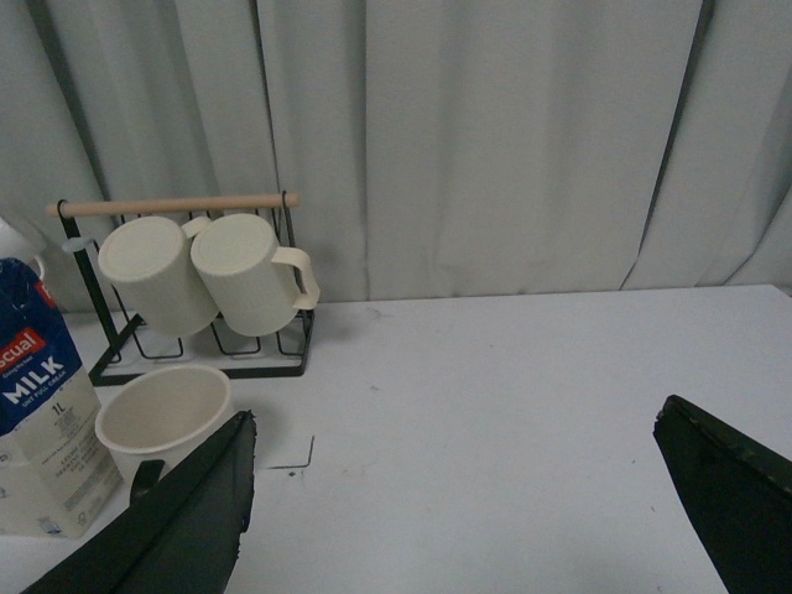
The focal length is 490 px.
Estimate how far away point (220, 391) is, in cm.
38.5
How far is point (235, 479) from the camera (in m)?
0.087
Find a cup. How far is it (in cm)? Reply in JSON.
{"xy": [163, 413], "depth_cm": 40.7}
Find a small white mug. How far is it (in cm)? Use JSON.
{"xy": [144, 256], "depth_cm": 42.5}
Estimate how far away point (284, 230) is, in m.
0.532
